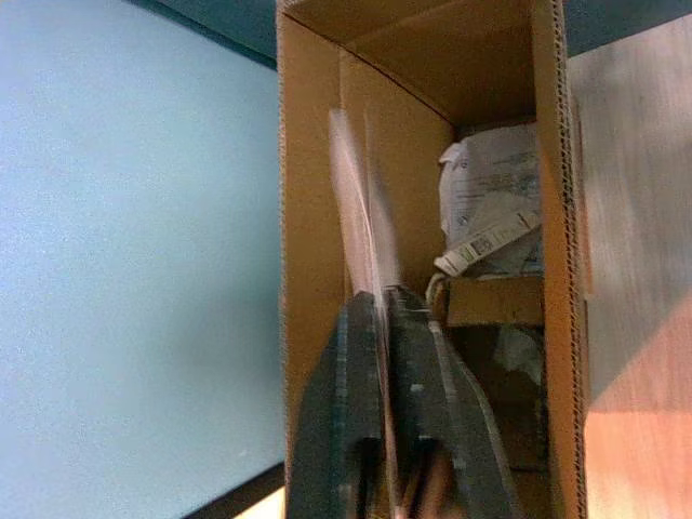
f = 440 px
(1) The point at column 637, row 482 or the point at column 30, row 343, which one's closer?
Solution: The point at column 30, row 343.
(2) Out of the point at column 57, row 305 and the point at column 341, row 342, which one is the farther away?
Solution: The point at column 57, row 305.
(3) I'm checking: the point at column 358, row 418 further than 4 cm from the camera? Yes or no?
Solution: Yes.
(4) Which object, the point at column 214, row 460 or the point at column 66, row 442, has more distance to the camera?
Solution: The point at column 214, row 460.
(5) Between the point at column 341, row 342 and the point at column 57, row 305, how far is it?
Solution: Approximately 29.4 cm.
